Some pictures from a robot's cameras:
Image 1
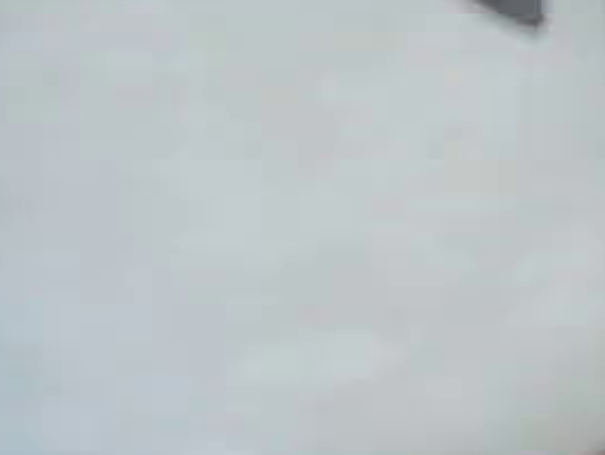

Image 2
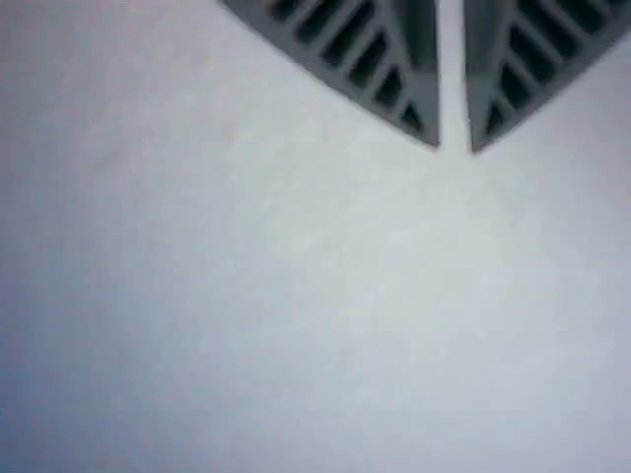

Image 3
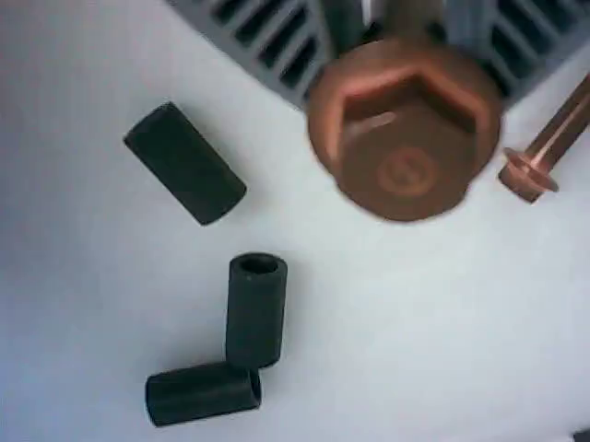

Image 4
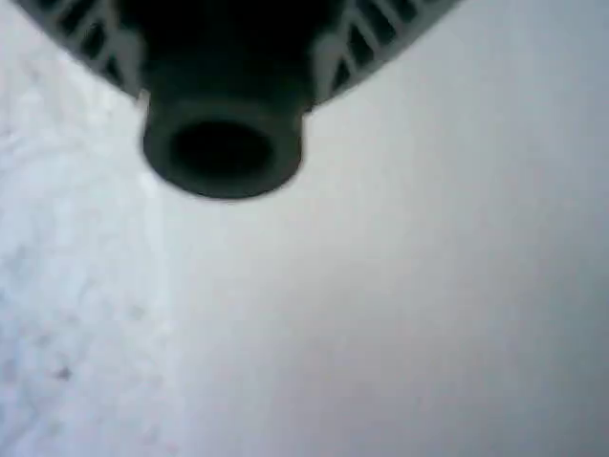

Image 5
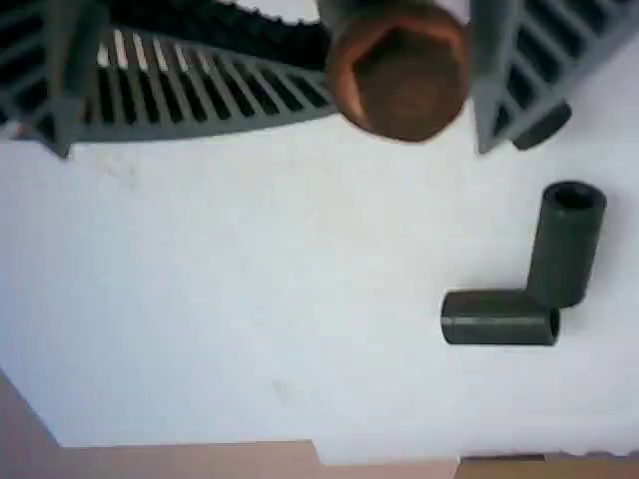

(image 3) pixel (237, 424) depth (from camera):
22.5 cm
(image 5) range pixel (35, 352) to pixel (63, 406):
3.0 cm
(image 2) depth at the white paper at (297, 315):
18.8 cm
